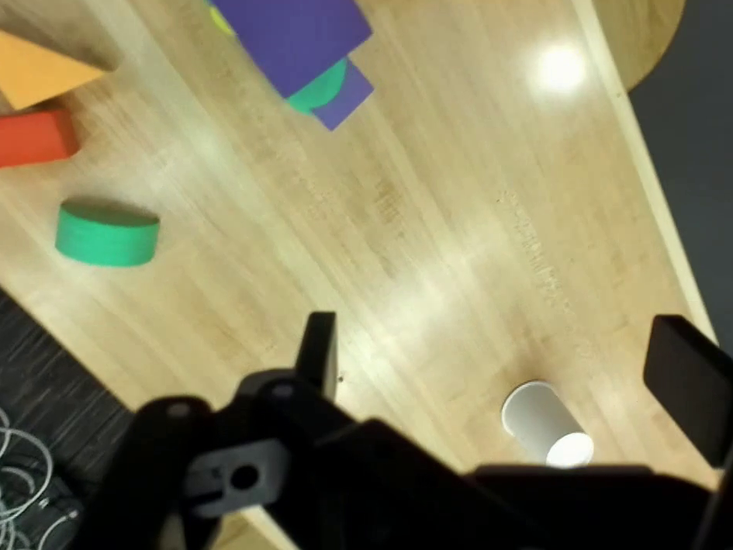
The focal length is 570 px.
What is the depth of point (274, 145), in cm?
52.3
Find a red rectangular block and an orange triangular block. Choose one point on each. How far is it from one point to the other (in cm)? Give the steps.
Red rectangular block: at (19, 140), depth ≈ 43.3 cm
Orange triangular block: at (36, 74), depth ≈ 42.3 cm
Gap in the image plane ≈ 5.1 cm
Depth gap = 43.3 - 42.3 = 1.0 cm
Distance = √(gap in the image plane² + depth gap²) = √(5.1² + 1.0²) = 5.2 cm
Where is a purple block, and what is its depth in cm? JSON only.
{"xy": [277, 23], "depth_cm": 31.0}
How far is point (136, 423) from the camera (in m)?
0.102
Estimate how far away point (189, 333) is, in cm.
56.0
